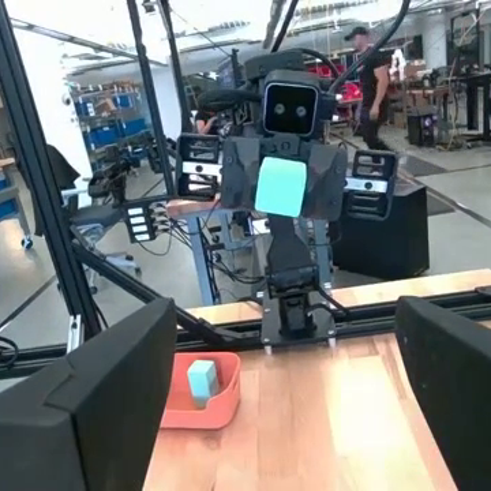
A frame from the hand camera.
The teal block located at column 283, row 182 or the orange bin: which one is farther away from the camera?
The orange bin.

To pick up the teal block located at column 283, row 182, how wide is it across?
3.2 centimeters.

